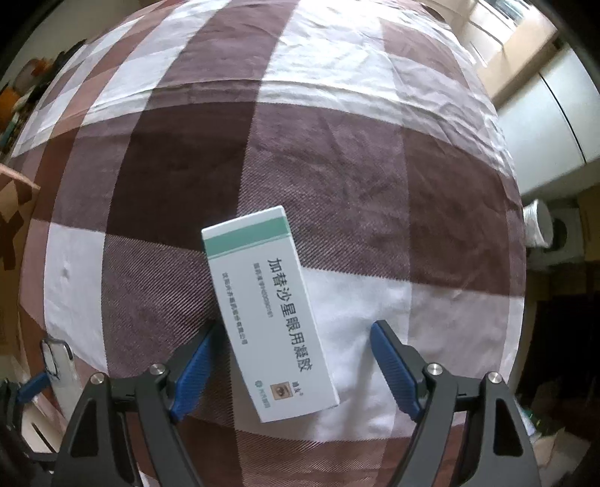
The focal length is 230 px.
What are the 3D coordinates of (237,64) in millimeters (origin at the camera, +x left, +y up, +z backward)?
(48, 158, -134)

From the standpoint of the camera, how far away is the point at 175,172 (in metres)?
0.124

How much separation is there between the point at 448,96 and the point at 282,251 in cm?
20.3

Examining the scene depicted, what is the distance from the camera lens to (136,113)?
0.131 meters

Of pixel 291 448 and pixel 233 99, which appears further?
pixel 233 99

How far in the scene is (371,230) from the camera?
0.394 ft

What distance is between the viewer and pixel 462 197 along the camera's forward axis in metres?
0.122

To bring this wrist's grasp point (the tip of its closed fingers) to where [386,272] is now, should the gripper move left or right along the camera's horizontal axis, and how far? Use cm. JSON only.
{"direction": "right", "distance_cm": 4.7}

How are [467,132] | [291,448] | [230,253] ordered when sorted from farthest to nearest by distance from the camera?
[467,132] → [291,448] → [230,253]

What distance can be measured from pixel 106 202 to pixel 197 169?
81 mm

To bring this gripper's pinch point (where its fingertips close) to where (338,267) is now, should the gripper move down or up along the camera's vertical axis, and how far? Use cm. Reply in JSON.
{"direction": "up", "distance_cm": 3.2}

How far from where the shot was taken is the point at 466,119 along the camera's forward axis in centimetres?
12.9

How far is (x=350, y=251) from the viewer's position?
0.119 m

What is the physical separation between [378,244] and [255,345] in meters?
0.082

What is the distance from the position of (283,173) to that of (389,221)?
0.213 ft

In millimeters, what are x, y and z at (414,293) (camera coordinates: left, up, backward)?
(-67, -20, -117)

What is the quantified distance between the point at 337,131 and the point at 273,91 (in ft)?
0.185

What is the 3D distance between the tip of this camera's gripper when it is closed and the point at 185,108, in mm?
169

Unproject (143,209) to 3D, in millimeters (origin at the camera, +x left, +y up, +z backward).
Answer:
(98, 31, -122)

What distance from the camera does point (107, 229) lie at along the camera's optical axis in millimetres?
122

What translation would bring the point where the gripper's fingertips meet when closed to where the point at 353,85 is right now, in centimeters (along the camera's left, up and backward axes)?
(-4.1, 16.3, -0.1)

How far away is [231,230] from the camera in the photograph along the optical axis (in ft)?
0.275

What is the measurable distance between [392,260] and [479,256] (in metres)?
0.069

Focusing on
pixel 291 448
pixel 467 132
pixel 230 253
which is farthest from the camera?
pixel 467 132

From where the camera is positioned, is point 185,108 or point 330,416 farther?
point 185,108

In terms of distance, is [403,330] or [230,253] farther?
[403,330]

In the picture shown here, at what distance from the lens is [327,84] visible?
130 millimetres
